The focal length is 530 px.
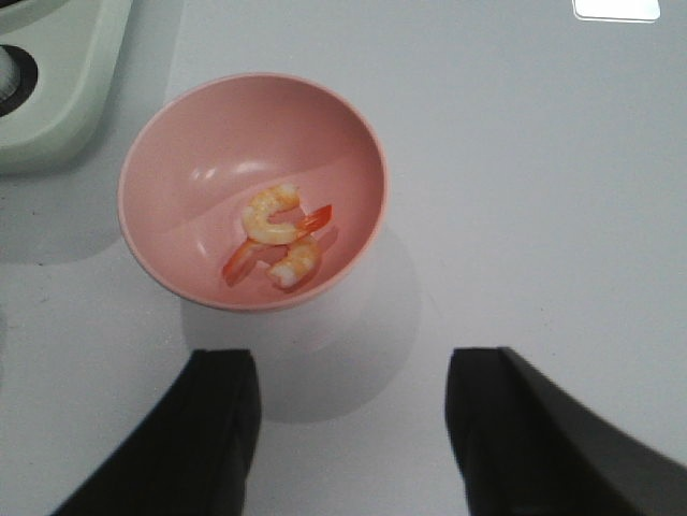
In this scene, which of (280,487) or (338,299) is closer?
(280,487)

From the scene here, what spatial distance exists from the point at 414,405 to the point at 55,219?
24.1 cm

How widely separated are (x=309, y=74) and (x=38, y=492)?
29.5 cm

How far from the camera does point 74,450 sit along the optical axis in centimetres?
27.4

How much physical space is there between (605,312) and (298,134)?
0.204 metres

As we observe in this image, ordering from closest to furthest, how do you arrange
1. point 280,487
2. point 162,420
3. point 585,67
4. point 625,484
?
1. point 625,484
2. point 162,420
3. point 280,487
4. point 585,67

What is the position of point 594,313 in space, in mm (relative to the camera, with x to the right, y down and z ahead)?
(145, 39, 303)

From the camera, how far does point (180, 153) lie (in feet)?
0.971

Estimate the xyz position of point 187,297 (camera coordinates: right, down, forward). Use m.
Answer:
(-0.070, 0.024, 0.244)

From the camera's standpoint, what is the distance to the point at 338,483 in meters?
0.268

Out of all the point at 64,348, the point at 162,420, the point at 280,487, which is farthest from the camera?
the point at 64,348

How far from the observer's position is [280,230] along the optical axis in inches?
11.83

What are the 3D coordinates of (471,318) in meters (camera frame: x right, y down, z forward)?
(0.075, 0.042, 0.302)

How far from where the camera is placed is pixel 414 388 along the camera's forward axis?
287mm

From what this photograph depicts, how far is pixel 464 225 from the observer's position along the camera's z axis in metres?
0.325

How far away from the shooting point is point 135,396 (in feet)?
0.936

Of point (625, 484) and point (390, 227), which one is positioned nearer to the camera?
point (625, 484)

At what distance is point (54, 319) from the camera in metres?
0.302

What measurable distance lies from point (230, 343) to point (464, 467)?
0.695 feet

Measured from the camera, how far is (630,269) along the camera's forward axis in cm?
31.4

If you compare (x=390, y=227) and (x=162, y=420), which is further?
(x=390, y=227)

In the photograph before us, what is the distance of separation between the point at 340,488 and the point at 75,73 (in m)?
0.262

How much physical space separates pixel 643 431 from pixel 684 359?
49 mm
